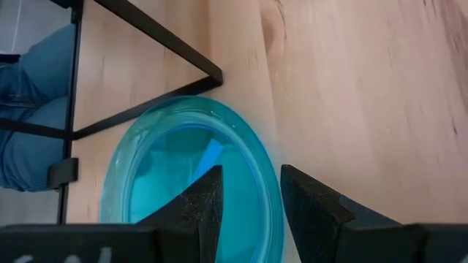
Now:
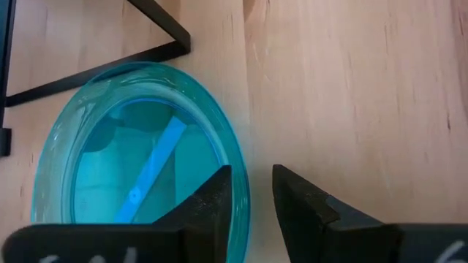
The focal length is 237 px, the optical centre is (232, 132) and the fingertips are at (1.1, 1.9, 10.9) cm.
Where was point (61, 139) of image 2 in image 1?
[121, 162]
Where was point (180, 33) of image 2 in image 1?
[212, 70]
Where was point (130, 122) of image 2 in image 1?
[176, 146]
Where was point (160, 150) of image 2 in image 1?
[202, 169]
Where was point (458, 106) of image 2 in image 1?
[461, 112]
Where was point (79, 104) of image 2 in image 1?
[135, 132]
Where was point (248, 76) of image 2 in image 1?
[273, 100]
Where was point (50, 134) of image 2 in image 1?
[112, 159]
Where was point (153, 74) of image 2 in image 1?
[192, 105]
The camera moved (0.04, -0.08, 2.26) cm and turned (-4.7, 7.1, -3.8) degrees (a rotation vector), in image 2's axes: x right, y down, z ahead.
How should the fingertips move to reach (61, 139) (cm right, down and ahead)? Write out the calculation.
Match in image 1: (121, 162)
Lens distortion: small
With the camera's turn undone = (121, 162) rotated by (4.7, -7.1, 3.8) degrees = (82, 135)
Parallax in x = 82 - 61 = 21 px
Pixels from centre = 82 - 232 = -150 px
Depth = (focal length * move right - pixels from centre * move ahead) / parallax = (237 * 0.04 - (-150) * 2.26) / 21 = (9.48 - (-339)) / 21 = 348.48 / 21 = 16.6 cm
Right of the camera ≈ -12.1 cm
Down from the camera ≈ 0.4 cm
Offset = (right, down, depth) - fingertips = (-12.1, 0.4, 16.6) - (1.1, 1.9, 10.9) = (-13.2, -1.5, 5.7) cm
Between the fingers? no
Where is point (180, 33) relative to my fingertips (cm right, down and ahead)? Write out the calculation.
Match in image 1: (212, 70)
Lens distortion: small, but there's too little parallax to triangulate reliably
Depth ≈ 13.7 cm
Right of the camera = (x - centre x) * depth / focal length = (180 - 232) * 13.7 / 237 = -3.0 cm
Down from the camera = (y - centre y) * depth / focal length = (33 - 132) * 13.7 / 237 = -5.7 cm
Offset = (right, down, depth) - fingertips = (-3.0, -5.7, 13.7) - (1.1, 1.9, 10.9) = (-4.1, -7.6, 2.8) cm
Between the fingers? no
